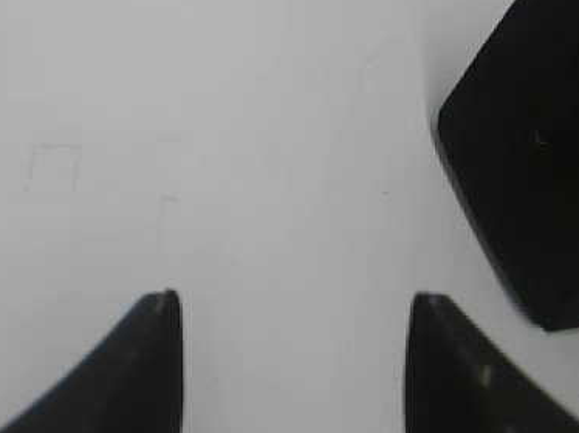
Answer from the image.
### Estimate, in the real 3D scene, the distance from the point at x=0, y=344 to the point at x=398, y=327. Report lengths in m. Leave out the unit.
0.201

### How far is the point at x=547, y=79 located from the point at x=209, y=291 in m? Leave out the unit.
0.204

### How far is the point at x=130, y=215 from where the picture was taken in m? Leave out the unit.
0.433

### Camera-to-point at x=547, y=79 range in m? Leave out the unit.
0.373

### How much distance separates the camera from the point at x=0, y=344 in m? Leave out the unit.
0.377

